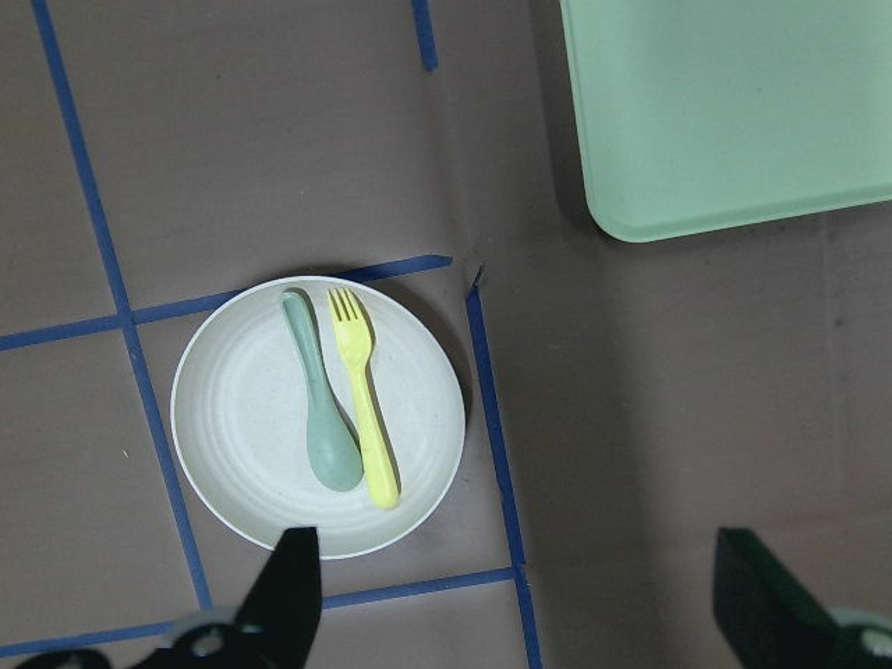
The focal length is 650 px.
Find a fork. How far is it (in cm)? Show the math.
Position in the image: (351, 326)
Endpoints: (343, 288), (390, 508)
Apparent size = √((390 − 343)² + (508 − 288)²) = 225 px
Physical size ≈ 16.0 cm
Distance from the camera = focal length × physical size ÷ apparent size = 650 × 16.0 ÷ 225 = 46.2 cm
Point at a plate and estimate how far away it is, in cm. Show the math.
Position in the image: (240, 389)
Endpoints: (173, 388), (461, 443)
Apparent size = √((461 − 173)² + (443 − 388)²) = 293 px
Physical size ≈ 20.0 cm
Distance from the camera = focal length × physical size ÷ apparent size = 650 × 20.0 ÷ 293 = 44.4 cm
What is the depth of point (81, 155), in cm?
43.0
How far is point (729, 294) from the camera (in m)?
0.446
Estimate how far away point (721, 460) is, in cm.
47.1
